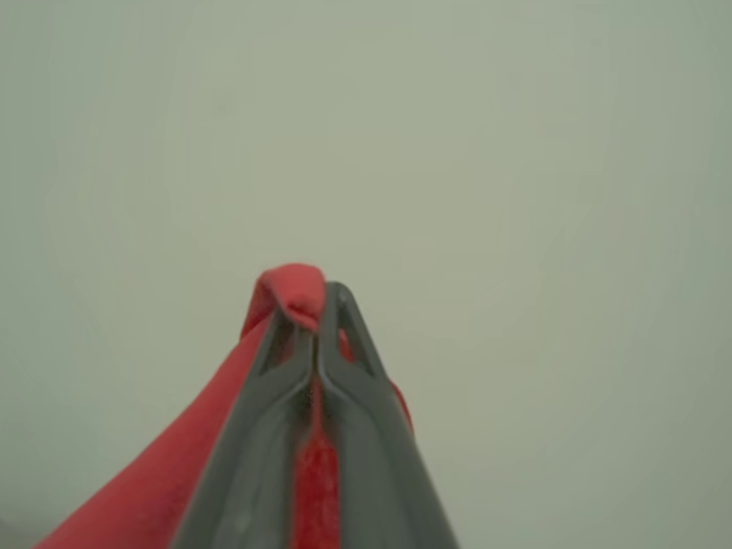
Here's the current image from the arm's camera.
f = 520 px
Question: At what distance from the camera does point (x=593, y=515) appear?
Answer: 0.478m.

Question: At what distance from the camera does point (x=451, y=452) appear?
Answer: 0.525m.

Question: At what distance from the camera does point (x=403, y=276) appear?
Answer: 0.560m.

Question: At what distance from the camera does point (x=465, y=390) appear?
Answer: 0.528m.

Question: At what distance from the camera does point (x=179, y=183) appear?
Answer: 0.655m.

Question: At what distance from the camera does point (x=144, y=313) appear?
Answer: 0.669m.

